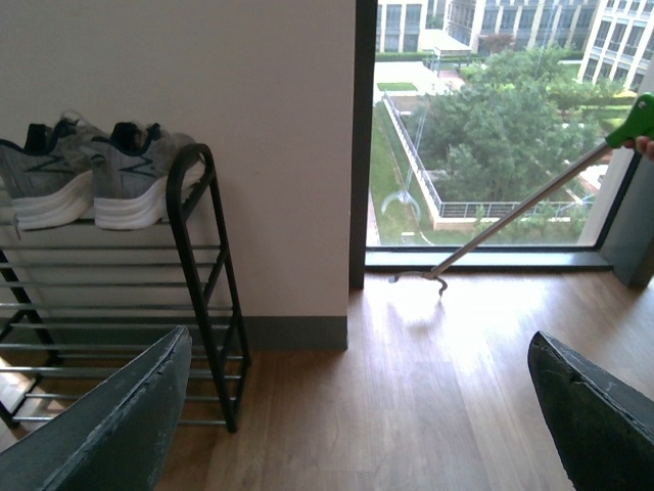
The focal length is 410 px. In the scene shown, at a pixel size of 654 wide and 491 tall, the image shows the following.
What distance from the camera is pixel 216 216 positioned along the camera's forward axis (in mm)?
727

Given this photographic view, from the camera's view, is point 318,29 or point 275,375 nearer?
point 318,29

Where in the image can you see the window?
(492, 124)

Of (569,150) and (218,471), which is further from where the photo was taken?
(569,150)

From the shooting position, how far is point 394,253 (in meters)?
1.288

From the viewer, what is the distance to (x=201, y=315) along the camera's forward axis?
2.016 feet

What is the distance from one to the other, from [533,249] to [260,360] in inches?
37.53

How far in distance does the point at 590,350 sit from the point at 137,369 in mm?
1151

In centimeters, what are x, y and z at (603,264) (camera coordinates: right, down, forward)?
(86.0, 4.3, 125.7)

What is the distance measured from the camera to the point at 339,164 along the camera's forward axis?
71.6 cm

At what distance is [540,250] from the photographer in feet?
4.361

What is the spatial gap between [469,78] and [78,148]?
0.872m

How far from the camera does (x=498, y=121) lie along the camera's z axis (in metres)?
1.052

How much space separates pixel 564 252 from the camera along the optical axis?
1.315 meters

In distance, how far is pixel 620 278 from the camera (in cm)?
122.0

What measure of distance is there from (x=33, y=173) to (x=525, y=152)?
109.6cm

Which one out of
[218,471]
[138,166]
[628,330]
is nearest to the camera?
[138,166]

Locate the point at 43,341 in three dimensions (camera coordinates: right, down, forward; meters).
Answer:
(-0.670, 0.214, 0.952)
